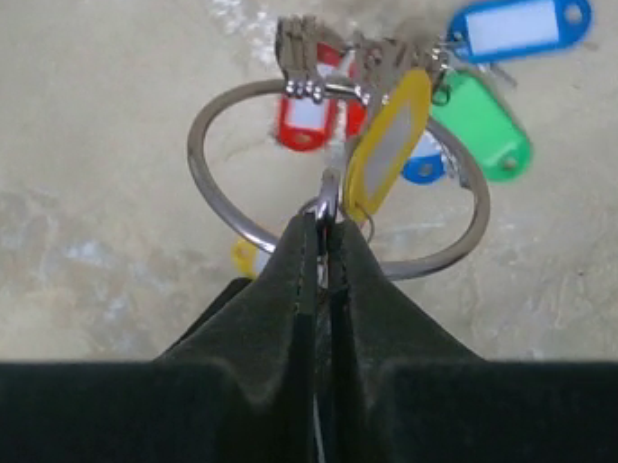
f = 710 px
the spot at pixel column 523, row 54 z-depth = 24.2 cm.
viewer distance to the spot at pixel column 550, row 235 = 27.9 cm.
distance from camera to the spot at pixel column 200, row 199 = 32.5 cm.
